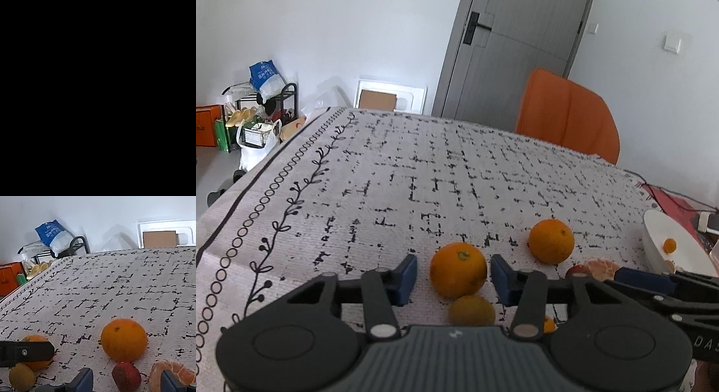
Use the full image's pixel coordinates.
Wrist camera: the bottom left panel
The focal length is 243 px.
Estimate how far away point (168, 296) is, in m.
0.301
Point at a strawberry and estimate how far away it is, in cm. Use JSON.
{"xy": [126, 377], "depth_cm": 18.4}
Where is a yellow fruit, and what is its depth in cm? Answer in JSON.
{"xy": [22, 377], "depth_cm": 20.8}
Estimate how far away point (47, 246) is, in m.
1.792
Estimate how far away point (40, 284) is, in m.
0.443
